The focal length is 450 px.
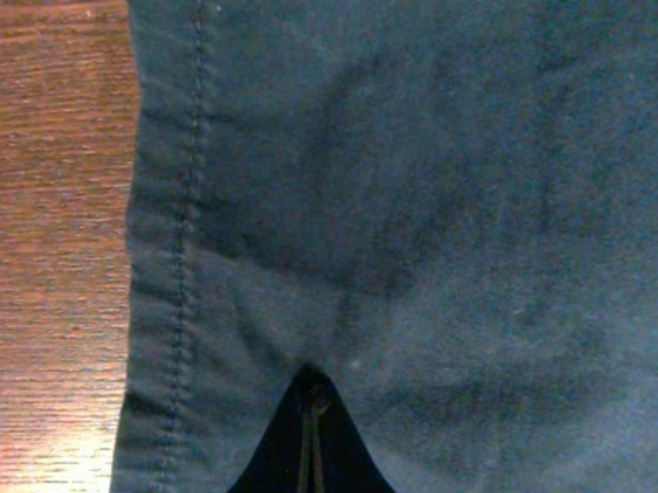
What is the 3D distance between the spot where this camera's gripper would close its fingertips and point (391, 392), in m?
0.019

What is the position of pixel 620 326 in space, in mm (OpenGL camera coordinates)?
(63, -17, -98)

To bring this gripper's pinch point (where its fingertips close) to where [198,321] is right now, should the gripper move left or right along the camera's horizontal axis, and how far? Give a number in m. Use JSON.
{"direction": "left", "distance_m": 0.026}

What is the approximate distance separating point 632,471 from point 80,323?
13.2 cm

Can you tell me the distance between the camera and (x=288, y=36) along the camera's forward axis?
9.1 centimetres

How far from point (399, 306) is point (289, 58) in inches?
2.25

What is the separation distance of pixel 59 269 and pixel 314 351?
61 millimetres

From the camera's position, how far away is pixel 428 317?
9.8 cm

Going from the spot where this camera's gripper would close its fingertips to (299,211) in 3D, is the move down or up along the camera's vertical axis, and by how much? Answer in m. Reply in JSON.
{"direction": "up", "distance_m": 0.042}

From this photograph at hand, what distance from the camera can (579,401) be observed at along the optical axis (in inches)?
3.95

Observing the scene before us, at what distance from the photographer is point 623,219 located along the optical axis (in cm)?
9.5

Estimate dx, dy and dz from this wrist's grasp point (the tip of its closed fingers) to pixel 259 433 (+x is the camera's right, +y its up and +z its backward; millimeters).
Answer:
(-13, -10, -8)

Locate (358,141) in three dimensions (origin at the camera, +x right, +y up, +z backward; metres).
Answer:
(0.006, 0.022, -0.094)

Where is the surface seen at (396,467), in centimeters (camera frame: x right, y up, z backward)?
(1.6, -5.2, -10.4)

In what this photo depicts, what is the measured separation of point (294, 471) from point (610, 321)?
0.077 m

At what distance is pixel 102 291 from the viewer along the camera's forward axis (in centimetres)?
9.9

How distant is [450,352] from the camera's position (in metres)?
0.099

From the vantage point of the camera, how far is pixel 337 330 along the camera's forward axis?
0.326 feet

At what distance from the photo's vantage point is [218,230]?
0.097 metres

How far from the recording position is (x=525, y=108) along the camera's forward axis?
3.61 inches

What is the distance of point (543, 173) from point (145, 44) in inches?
3.41

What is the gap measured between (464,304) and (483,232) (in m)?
0.016
